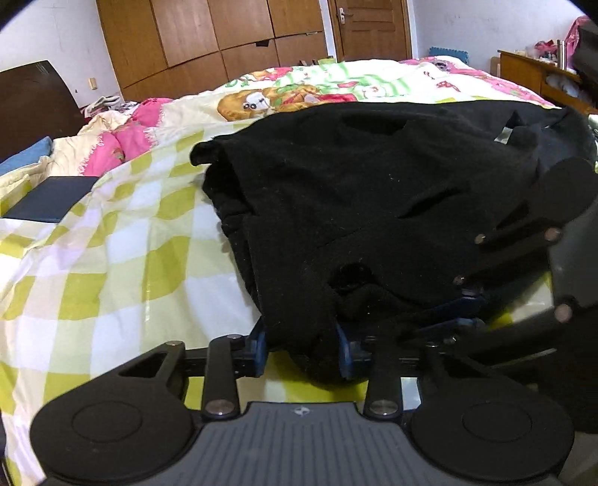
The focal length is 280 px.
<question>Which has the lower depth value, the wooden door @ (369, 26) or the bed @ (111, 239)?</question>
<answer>the bed</answer>
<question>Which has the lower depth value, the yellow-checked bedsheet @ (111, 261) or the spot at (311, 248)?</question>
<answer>the spot at (311, 248)</answer>
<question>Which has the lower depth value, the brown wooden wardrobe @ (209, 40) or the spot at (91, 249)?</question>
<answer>the spot at (91, 249)</answer>
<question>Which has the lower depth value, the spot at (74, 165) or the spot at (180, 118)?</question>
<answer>the spot at (74, 165)</answer>
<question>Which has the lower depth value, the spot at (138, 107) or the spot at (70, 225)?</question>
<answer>the spot at (70, 225)</answer>
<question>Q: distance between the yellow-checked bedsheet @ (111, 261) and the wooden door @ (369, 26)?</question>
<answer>about 121.8 in</answer>
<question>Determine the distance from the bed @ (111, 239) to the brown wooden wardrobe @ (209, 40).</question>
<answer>about 82.5 in</answer>
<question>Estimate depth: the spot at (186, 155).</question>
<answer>about 16.2 in</answer>
